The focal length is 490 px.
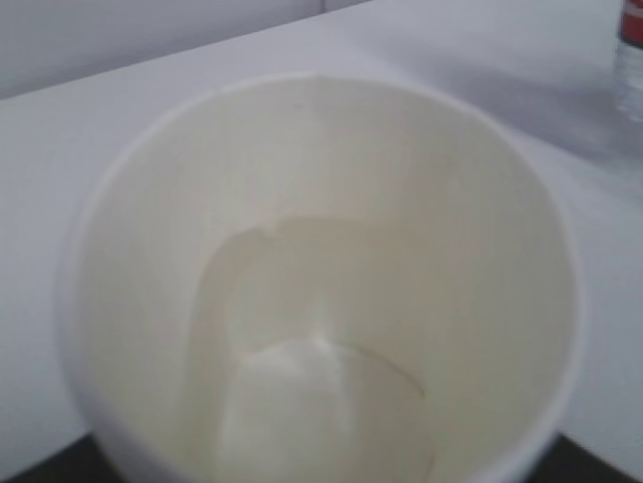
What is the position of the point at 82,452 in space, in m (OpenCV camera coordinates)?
(-0.033, 0.032, 0.070)

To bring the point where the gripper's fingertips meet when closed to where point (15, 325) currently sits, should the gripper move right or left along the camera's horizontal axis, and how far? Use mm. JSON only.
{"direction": "left", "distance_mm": 105}

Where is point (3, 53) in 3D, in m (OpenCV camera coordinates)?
(-0.177, -0.095, 0.277)

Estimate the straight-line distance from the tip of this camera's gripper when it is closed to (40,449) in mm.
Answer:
86

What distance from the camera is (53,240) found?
198 millimetres

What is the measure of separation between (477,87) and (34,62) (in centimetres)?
26.8

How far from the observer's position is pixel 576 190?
23.6 centimetres

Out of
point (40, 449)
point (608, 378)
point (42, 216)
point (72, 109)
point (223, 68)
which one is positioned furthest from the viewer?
point (223, 68)

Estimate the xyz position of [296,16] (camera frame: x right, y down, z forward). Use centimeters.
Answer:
(-2.0, -16.6, 39.7)

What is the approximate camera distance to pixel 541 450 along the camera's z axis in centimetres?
7.3

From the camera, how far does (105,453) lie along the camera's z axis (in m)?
0.07

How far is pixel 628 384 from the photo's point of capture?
0.16 metres

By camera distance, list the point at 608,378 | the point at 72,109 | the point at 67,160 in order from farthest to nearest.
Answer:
the point at 72,109, the point at 67,160, the point at 608,378

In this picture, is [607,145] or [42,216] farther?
[607,145]

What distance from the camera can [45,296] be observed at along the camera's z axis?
0.578 ft

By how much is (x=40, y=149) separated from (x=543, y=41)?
0.35 m

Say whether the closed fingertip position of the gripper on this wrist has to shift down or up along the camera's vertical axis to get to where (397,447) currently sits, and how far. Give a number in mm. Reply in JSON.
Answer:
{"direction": "down", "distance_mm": 25}

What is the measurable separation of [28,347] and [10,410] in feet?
0.07

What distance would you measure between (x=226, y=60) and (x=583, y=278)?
253mm

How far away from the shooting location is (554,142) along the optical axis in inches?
10.62

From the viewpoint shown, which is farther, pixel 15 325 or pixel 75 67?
pixel 75 67

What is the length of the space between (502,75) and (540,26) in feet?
0.36

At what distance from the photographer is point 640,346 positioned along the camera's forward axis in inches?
6.64

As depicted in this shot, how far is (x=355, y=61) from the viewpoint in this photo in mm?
340

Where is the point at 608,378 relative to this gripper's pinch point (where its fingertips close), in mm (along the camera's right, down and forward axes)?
(89, 17, 38)

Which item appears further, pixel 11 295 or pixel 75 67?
pixel 75 67

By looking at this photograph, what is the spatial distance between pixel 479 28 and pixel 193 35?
223 millimetres
